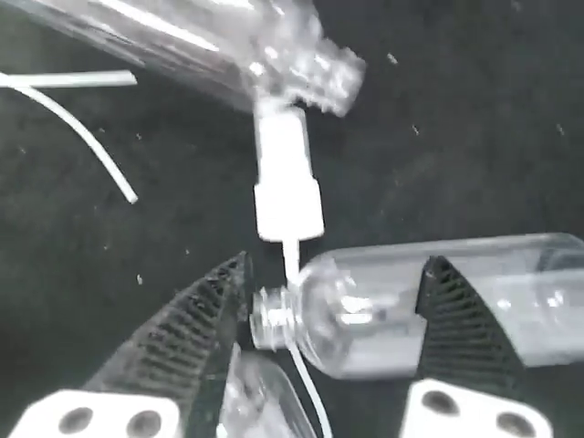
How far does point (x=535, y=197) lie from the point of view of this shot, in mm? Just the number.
157

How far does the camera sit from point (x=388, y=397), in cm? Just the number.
16.9

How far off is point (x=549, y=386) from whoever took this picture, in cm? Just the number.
16.7

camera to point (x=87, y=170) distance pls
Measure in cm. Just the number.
15.3

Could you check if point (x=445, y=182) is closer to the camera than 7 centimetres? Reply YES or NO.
NO

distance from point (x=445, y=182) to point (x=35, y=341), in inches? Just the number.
6.8

